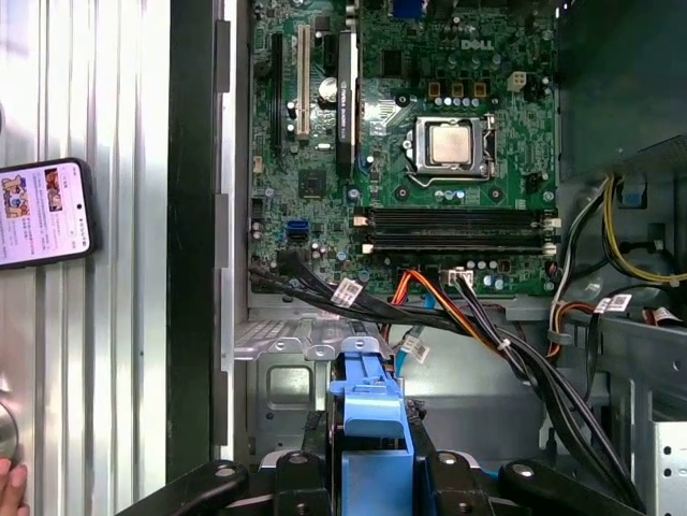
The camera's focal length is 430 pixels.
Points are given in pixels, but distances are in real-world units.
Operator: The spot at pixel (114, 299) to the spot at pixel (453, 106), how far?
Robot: Approximately 317 millimeters.
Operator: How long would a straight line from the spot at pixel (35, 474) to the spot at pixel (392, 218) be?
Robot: Approximately 357 millimeters.
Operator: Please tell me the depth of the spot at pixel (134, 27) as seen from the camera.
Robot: Approximately 350 millimeters.
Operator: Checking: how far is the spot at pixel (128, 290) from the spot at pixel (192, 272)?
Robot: Approximately 207 millimeters.
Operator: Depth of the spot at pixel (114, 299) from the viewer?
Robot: Approximately 347 millimeters.
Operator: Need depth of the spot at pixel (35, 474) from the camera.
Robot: Approximately 344 millimeters.
